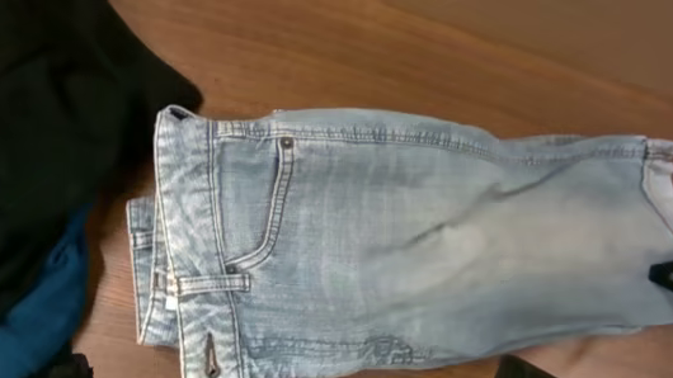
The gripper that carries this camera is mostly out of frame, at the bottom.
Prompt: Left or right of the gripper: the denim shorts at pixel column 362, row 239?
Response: right

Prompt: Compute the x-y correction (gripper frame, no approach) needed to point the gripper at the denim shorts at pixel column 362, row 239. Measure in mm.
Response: right: 53, down: 80

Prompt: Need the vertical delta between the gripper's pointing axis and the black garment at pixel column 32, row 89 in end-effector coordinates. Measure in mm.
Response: up: 37

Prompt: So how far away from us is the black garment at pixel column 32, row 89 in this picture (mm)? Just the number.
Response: 270

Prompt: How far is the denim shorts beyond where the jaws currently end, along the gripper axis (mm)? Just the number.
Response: 222

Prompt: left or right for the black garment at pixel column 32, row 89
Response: left

